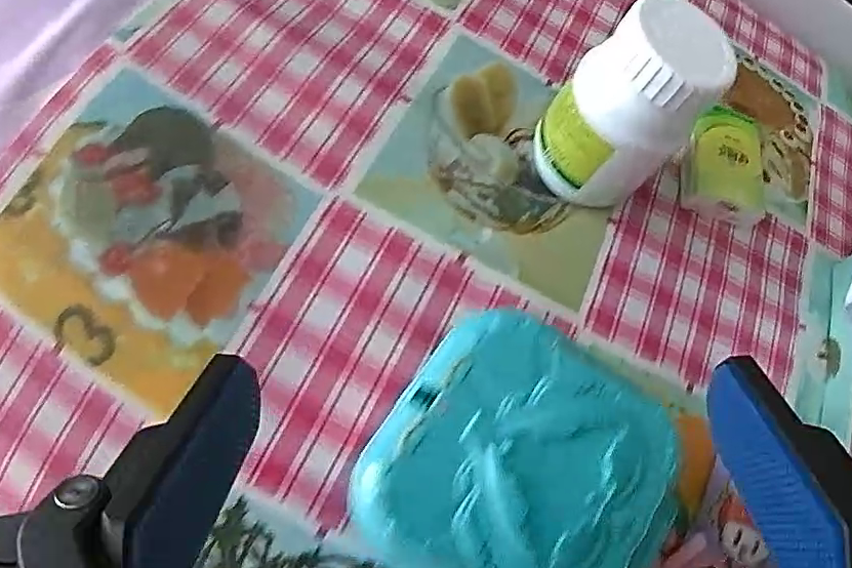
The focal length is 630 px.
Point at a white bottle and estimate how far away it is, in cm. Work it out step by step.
Location: (610, 129)
Opposite edges: (581, 58), (678, 150)
Apparent span = √((678 − 581)² + (150 − 58)²) = 134 px
True span ≈ 5.7 cm
Distance from the camera = focal length × true span ÷ apparent span = 630 × 5.7 ÷ 134 = 26.8 cm
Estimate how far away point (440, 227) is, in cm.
28.0
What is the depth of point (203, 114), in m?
0.26
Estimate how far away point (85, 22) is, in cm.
26.1
